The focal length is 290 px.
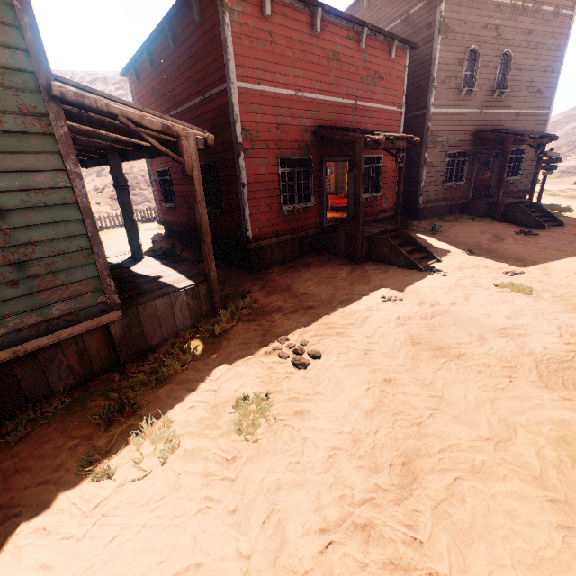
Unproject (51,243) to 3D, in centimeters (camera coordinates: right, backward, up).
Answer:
(-320, -390, 60)

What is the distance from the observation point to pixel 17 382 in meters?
4.00

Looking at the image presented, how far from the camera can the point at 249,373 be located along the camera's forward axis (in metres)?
4.56

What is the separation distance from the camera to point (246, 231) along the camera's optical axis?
8375 mm

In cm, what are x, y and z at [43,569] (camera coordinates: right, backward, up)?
(-206, -243, -237)

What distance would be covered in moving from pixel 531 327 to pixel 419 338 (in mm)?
2103

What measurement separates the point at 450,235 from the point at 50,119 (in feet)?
39.1

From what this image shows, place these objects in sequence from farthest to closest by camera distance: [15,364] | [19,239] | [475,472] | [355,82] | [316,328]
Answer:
[355,82] > [316,328] > [15,364] > [19,239] > [475,472]

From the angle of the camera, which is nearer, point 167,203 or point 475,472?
point 475,472

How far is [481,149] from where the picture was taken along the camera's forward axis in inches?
561

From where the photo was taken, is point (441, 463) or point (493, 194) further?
point (493, 194)

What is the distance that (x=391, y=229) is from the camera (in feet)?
32.4

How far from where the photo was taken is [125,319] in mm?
4832

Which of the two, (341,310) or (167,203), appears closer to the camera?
(341,310)

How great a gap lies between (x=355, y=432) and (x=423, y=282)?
5215 mm

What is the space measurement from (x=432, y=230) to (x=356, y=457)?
10.4 m

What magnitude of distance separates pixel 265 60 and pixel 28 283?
24.5ft

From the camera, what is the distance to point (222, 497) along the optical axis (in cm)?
288

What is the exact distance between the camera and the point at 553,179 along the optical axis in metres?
37.6

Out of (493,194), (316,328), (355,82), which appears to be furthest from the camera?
(493,194)

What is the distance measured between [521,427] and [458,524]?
153 cm

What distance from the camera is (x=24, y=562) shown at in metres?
2.46

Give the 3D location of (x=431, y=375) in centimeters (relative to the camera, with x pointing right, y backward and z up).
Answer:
(209, -420, -128)
